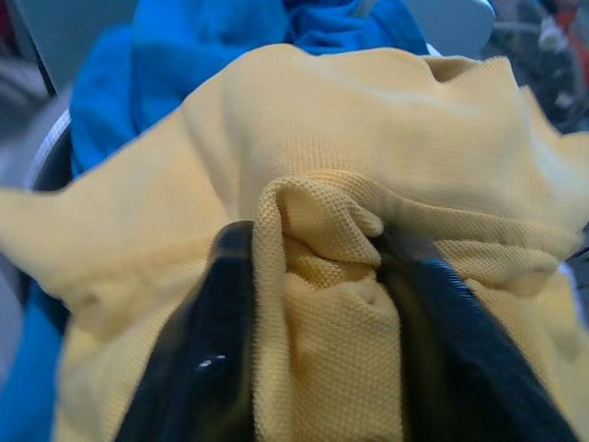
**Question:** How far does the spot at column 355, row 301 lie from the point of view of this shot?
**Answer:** 7.0 centimeters.

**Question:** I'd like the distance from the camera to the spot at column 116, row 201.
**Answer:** 12.5 centimeters.

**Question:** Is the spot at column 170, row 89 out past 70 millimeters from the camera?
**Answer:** Yes.

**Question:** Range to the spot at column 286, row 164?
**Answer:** 8.6 centimeters.

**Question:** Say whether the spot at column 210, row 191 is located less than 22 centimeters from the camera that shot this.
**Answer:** Yes.

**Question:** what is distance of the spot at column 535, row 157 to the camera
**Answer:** 11.9 centimeters.

